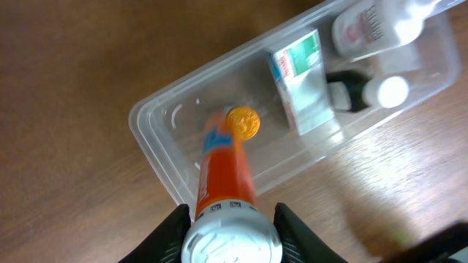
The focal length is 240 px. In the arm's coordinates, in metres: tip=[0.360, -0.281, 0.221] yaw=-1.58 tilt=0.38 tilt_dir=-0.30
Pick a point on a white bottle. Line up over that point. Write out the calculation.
White bottle: pixel (379, 25)
Going straight down, the gripper lands at: (232, 215)
Offset right in the image: about 0.171 m
Offset up in the image: about 0.134 m
Image right, in the arm's axes = (cos(yaw), sin(yaw)) = (cos(-1.58), sin(-1.58)) = (-0.009, -1.000)
Image up, in the arm's axes = (-sin(yaw), cos(yaw)) = (1.000, -0.009)
Move = offset right * image right + offset up * image up = 0.171 * (-0.009, -1.000) + 0.134 * (1.000, -0.009) = (0.132, -0.172) m
Target = tip + move = (0.360, -0.281) + (0.132, -0.172) = (0.492, -0.453) m
Length of the move = sqrt(0.132^2 + (-0.172)^2) = 0.217 m
Lined up before moving (within 0.02 m)? 0.217 >= 0.02, so no
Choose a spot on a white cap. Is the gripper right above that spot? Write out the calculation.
White cap: pixel (385, 90)
Going straight down, the gripper lands at: (232, 215)
Offset right in the image: about 0.157 m
Offset up in the image: about 0.062 m
Image right, in the arm's axes = (cos(yaw), sin(yaw)) = (cos(-1.58), sin(-1.58)) = (-0.009, -1.000)
Image up, in the arm's axes = (-sin(yaw), cos(yaw)) = (1.000, -0.009)
Move = offset right * image right + offset up * image up = 0.157 * (-0.009, -1.000) + 0.062 * (1.000, -0.009) = (0.061, -0.158) m
Target = tip + move = (0.360, -0.281) + (0.061, -0.158) = (0.421, -0.439) m
Length of the move = sqrt(0.061^2 + (-0.158)^2) = 0.169 m
Lined up (within 0.02 m)? 0.169 >= 0.02, so no
